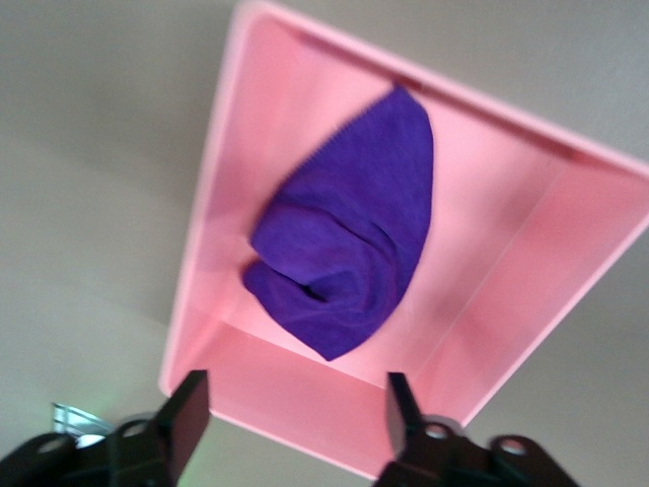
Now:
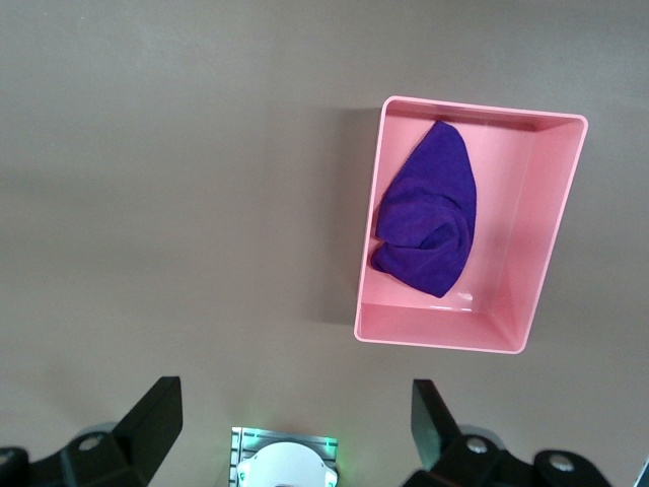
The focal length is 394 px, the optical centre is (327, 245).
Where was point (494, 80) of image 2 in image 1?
[529, 37]
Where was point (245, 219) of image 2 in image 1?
[65, 155]
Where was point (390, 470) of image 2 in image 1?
out of view
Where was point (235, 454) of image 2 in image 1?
[60, 426]
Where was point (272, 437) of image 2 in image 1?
[101, 425]
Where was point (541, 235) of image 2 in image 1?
[497, 348]
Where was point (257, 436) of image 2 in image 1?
[87, 418]
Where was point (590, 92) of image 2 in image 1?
out of view
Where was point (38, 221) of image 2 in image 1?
out of view
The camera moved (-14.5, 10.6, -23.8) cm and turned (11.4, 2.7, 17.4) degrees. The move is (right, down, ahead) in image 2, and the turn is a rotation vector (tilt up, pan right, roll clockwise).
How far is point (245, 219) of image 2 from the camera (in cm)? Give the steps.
In image 1: (65, 155)
Lens distortion: small
Without the rotation = (65, 155) rotated by (-11.4, -2.7, -17.4) degrees = (35, 319)
Parallax in x = 35 - 245 = -210 px
Pixels from centre = 35 - 327 = -292 px
Depth = (focal length * move right - pixels from centre * move ahead) / parallax = (394 * (-14.5) - (-292) * (-23.8)) / (-210) = (-5713 - 6949.6) / (-210) = -12662.6 / (-210) = 60.3 cm
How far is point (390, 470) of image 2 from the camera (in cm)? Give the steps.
In image 1: out of view, so can't triangulate
Depth ~ 74.5 cm
